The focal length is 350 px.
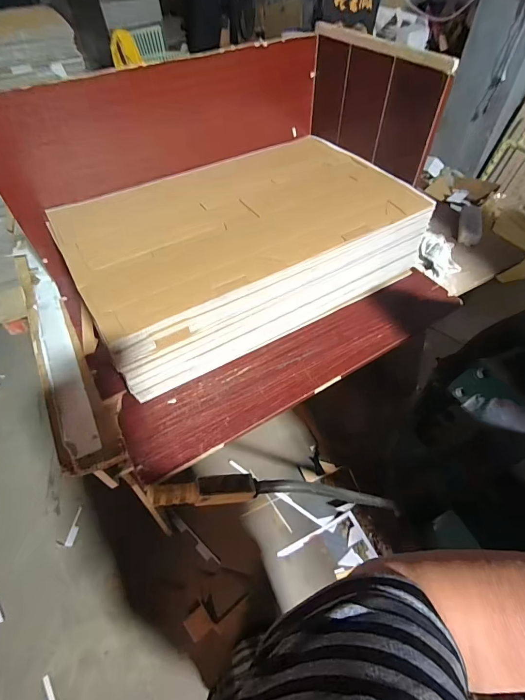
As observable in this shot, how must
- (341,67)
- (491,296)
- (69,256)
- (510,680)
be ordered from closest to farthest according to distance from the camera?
(510,680)
(69,256)
(341,67)
(491,296)

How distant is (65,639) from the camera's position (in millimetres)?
1132

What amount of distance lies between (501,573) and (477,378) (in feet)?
1.556

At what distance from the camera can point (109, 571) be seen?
122.4cm

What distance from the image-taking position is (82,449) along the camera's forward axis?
25.56 inches

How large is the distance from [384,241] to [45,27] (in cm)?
157.5

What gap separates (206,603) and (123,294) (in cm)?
105.1

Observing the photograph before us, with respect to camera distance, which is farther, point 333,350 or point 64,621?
point 64,621

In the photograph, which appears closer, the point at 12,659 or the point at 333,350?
the point at 333,350

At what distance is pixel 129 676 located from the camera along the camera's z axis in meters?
1.057

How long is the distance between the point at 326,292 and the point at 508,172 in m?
2.267

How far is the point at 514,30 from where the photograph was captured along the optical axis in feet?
6.040

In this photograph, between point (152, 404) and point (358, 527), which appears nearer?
point (152, 404)

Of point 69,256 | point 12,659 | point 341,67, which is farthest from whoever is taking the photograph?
point 12,659

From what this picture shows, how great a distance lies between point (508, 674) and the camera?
0.214m

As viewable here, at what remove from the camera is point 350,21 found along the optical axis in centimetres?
158.5

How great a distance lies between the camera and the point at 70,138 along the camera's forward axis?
0.789m

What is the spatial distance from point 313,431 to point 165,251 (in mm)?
1024

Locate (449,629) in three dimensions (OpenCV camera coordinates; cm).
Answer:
(11.7, 17.5, 22.4)

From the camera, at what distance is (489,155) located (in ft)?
7.408

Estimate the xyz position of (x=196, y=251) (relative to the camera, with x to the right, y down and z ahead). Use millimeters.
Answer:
(-135, -202, 726)

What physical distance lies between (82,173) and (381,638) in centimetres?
100.3

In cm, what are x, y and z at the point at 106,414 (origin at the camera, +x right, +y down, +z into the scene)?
(-30.3, 12.5, 69.0)
